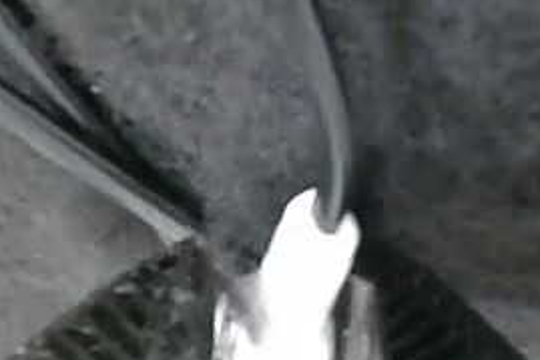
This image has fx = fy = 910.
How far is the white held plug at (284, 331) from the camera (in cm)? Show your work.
True size ~ 1.7 cm
Edge pixels: (214, 322), (336, 339)
Apparent size = sqrt((336 - 214)**2 + (339 - 322)**2) = 123 px
Depth = focal length * true size / apparent size = 910 * 1.7 / 123 = 12.6 cm
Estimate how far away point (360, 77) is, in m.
0.10
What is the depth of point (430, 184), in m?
0.11
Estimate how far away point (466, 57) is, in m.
0.09
